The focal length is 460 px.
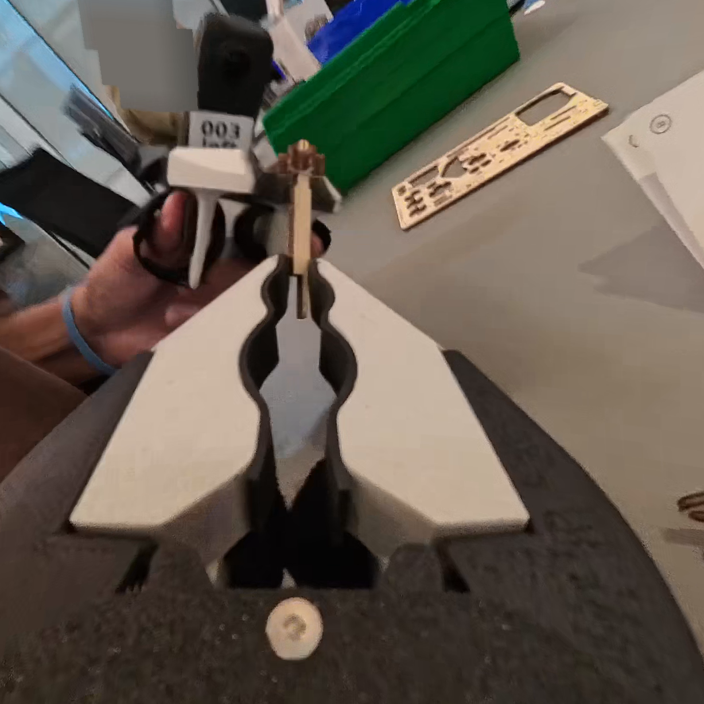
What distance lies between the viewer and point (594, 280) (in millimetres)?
245

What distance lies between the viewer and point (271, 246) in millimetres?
220

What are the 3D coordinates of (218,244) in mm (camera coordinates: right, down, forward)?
(-66, -53, 214)

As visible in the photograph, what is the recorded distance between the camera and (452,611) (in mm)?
55

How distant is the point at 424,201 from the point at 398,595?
38.3 cm

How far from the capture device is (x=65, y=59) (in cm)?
404.9

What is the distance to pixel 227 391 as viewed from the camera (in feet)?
0.277

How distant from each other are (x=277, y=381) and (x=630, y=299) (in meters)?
0.229

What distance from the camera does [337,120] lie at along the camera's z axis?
476 mm

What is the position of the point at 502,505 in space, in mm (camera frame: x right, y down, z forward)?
(21, 21, 71)

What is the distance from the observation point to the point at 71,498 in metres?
0.065

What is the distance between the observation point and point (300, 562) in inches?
8.51

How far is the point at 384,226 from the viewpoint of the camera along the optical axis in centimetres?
41.9

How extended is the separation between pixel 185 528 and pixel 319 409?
23.7cm

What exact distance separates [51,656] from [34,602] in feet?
0.034

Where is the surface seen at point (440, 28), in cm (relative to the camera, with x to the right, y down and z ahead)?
(8.7, -32.9, 45.0)
